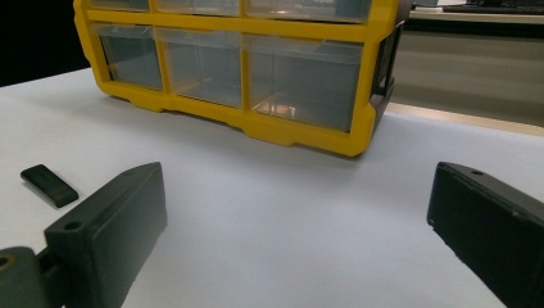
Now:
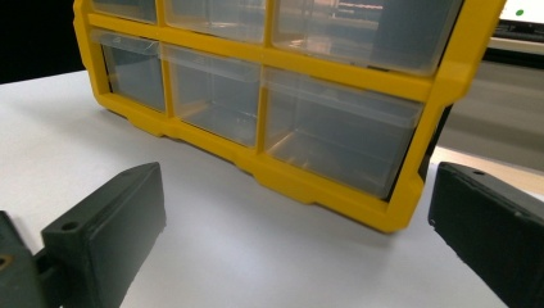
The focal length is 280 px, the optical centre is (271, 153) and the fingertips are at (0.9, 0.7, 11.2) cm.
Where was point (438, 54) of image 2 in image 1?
[368, 3]
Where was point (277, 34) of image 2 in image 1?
[250, 6]
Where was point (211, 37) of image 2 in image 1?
[196, 16]
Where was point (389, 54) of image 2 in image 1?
[335, 10]
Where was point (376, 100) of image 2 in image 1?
[329, 47]
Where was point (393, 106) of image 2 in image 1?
[342, 49]
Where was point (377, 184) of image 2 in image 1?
[340, 118]
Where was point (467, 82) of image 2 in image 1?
[390, 21]
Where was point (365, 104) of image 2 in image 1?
[321, 51]
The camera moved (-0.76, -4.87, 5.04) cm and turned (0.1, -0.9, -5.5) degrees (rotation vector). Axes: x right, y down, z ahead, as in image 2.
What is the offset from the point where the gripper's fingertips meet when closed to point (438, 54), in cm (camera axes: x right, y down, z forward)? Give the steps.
Same point in image 1: (368, 3)
Lens distortion: small
With the camera's turn undone = (368, 3) rotated by (-0.1, 0.9, 5.5) degrees = (387, 13)
Shift in x = 387 - 438 = -51 px
Pixels from centre = 387 - 271 = 116 px
Depth = (focal length × move right - pixels from centre × move ahead) / shift = (280 × (-0.76) - 116 × 5.04) / (-51) = (-212.8 - 584.64) / (-51) = -797.44 / (-51) = 15.6 cm
Right of the camera = (x - centre x) × depth / focal length = (438 - 271) × 15.6 / 280 = 9.3 cm
Down from the camera = (y - centre y) × depth / focal length = (54 - 153) × 15.6 / 280 = -5.5 cm
Offset = (right, down, depth) - fingertips = (9.3, -5.5, 15.6) - (0.9, 0.7, 11.2) = (8.4, -6.2, 4.4) cm
Would the fingertips close on that exact spot? no
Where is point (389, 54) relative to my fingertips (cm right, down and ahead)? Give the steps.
Same point in image 1: (335, 10)
Lens distortion: small
With the camera's turn undone = (335, 10) rotated by (-0.1, 0.9, 5.5) degrees = (353, 17)
Shift in y = 17 - 54 = -37 px
Pixels from centre = 17 - 153 = -136 px
Depth = (focal length × move down - pixels from centre × move ahead) / shift = (280 × (-4.87) - (-136) × 5.04) / (-37) = (-1363.6 - (-685.44)) / (-37) = -678.16 / (-37) = 18.3 cm
Right of the camera = (x - centre x) × depth / focal length = (389 - 271) × 18.3 / 280 = 7.7 cm
Down from the camera = (y - centre y) × depth / focal length = (54 - 153) × 18.3 / 280 = -6.5 cm
Offset = (right, down, depth) - fingertips = (7.7, -6.5, 18.3) - (0.9, 0.7, 11.2) = (6.8, -7.2, 7.1) cm
Would the fingertips close on that exact spot? no
